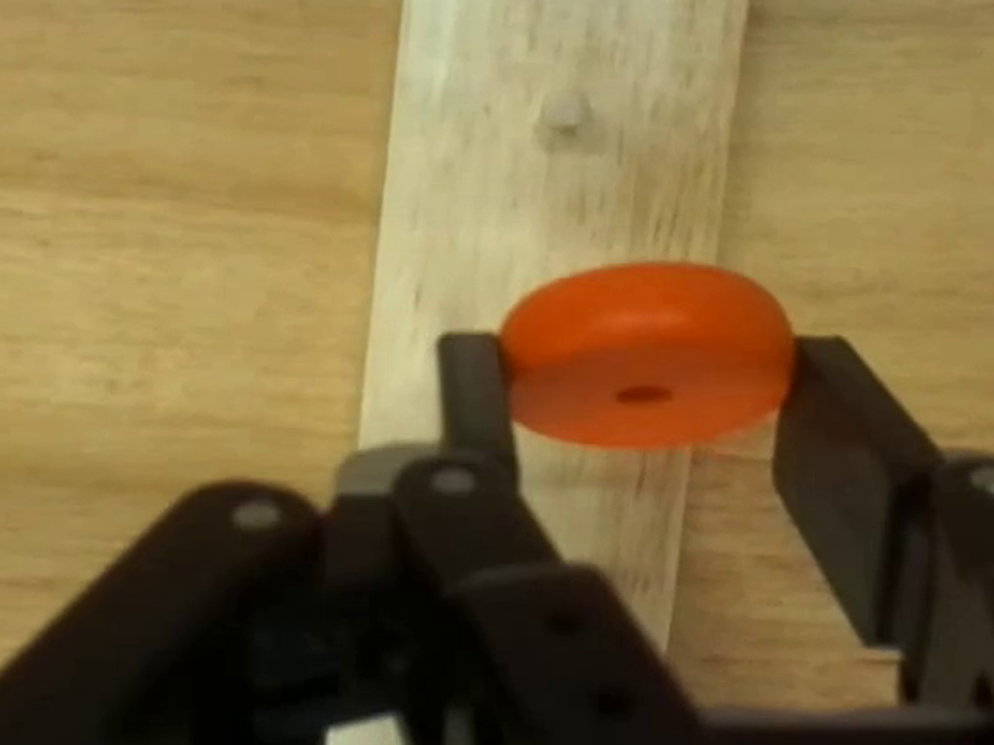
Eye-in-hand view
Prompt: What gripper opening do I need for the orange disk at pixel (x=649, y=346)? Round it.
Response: 0.03 m

